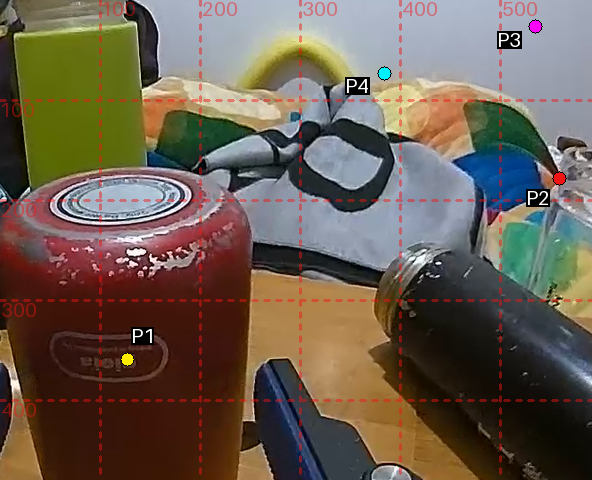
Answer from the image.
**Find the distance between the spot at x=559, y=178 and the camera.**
25.2cm

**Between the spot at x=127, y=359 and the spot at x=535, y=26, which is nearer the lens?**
The spot at x=127, y=359

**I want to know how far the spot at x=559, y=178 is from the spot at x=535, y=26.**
158.3cm

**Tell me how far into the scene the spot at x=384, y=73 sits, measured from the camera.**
170.5cm

